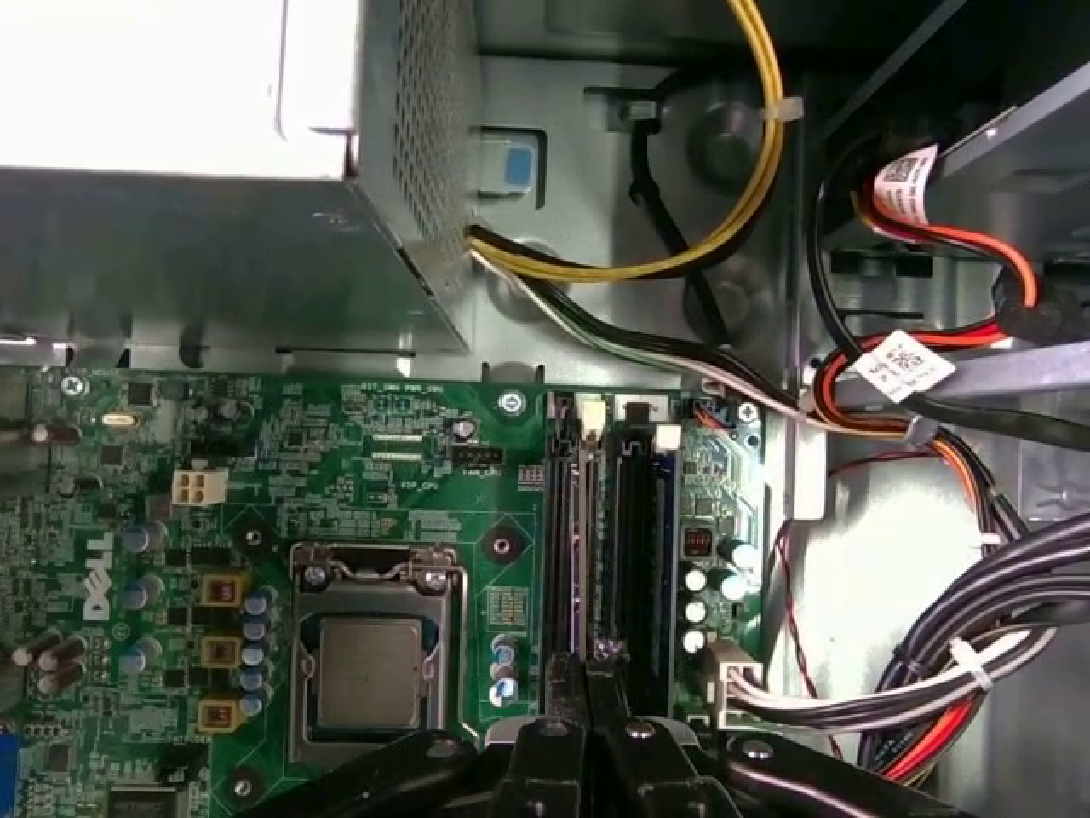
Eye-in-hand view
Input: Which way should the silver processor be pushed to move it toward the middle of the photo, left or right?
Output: right
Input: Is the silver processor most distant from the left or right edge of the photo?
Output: right
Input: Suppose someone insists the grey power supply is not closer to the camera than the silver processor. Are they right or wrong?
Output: wrong
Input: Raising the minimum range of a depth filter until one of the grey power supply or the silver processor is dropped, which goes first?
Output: the grey power supply
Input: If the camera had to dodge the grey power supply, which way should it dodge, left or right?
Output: right
